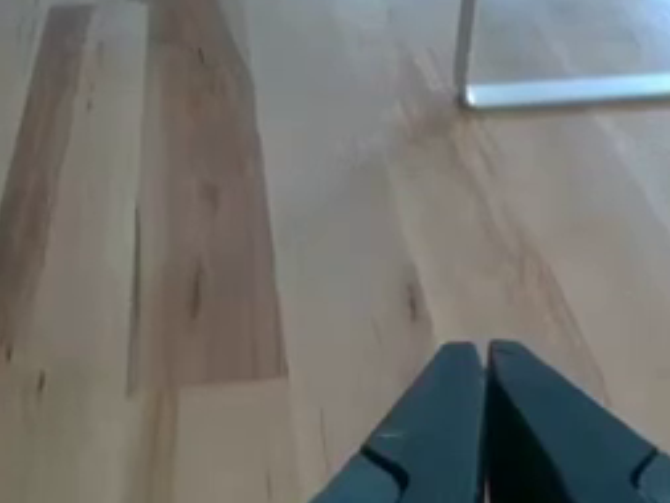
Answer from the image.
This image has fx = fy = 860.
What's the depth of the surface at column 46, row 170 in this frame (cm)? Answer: 31.3 centimeters
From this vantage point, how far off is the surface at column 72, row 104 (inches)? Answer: 13.6 inches
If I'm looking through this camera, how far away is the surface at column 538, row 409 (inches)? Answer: 3.3 inches
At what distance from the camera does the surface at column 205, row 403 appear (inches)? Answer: 9.4 inches
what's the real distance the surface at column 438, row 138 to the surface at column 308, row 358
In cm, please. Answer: 11.9 centimeters
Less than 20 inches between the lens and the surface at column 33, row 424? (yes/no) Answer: yes
